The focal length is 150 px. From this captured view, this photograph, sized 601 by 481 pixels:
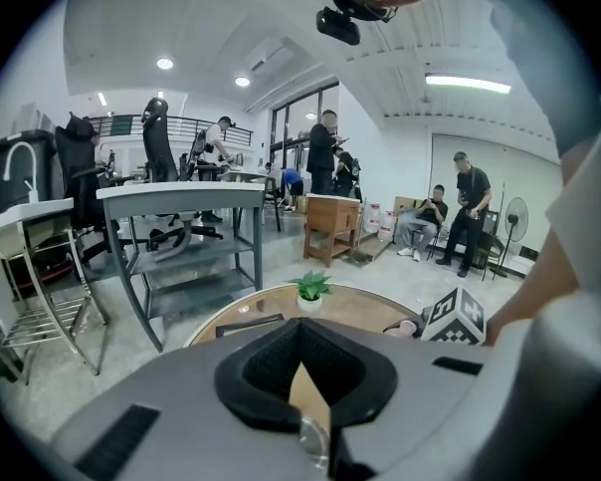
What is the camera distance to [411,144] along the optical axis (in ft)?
8.28

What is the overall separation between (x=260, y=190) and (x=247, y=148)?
6781 millimetres

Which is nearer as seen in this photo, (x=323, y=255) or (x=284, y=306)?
(x=284, y=306)

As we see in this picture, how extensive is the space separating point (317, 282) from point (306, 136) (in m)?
5.40

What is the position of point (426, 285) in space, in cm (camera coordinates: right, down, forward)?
(135.8, 48.1, 131.5)

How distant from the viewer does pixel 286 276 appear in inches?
55.30

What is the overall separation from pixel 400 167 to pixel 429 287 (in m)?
2.75

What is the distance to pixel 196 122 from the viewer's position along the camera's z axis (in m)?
4.26

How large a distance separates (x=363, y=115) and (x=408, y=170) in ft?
5.91

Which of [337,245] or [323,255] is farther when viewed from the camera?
[337,245]

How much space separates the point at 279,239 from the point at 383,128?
3617 mm

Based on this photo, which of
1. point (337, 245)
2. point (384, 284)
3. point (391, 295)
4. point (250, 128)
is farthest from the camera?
point (250, 128)

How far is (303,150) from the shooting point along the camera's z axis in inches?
183.36

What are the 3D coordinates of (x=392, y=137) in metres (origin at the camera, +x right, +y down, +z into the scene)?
(2.105, -2.335, 2.730)

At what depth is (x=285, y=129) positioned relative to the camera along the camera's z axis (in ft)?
16.31

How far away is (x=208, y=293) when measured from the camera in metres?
0.77

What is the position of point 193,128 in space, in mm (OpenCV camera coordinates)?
(-4184, -4416, 4324)

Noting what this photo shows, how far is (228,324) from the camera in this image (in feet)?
1.03

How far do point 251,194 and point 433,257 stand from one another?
303.1 centimetres

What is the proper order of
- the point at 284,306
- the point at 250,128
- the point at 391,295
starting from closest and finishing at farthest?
the point at 284,306, the point at 391,295, the point at 250,128

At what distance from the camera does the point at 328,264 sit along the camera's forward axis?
1.62m

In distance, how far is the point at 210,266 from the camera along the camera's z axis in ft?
3.36

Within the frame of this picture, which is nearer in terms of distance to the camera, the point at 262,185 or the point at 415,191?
the point at 262,185
